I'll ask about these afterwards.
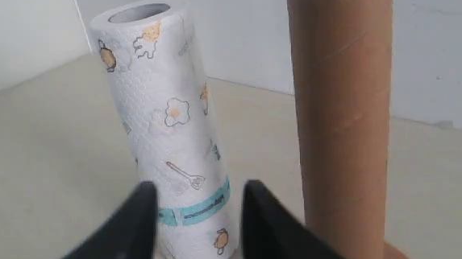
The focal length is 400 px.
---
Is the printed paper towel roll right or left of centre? left
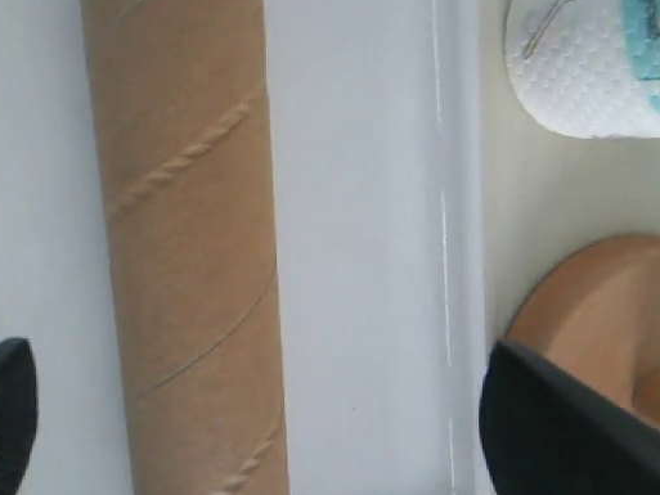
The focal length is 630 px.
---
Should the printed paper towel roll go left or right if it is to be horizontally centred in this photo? left
